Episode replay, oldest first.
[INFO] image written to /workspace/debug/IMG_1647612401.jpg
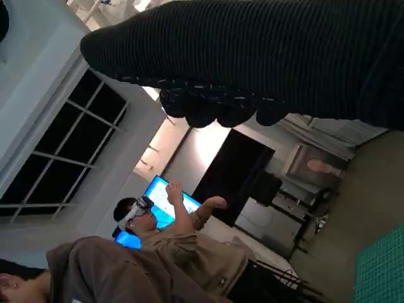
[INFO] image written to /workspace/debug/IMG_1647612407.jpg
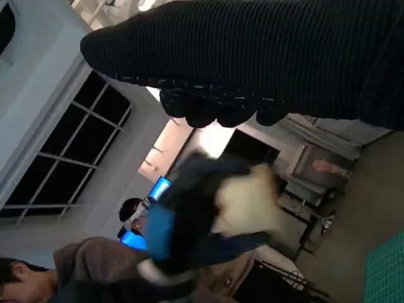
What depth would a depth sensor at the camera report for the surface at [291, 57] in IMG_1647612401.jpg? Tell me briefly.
The surface at [291, 57] in IMG_1647612401.jpg sits about 71 millimeters away.
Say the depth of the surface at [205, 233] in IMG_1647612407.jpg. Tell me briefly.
Close to 214 millimeters.
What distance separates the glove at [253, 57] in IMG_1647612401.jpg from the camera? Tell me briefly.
I'd estimate 75 millimeters.
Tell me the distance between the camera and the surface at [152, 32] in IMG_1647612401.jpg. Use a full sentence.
The camera is 86 millimeters from the surface at [152, 32] in IMG_1647612401.jpg.
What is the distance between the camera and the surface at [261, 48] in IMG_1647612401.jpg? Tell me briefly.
Maybe 74 millimeters.
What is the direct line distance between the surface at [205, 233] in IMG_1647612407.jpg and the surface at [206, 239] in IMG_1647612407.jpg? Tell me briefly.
Roughly 6 millimeters in a straight line.
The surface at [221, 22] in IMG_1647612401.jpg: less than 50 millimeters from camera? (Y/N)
N
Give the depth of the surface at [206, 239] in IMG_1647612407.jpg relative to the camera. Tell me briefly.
About 214 millimeters.
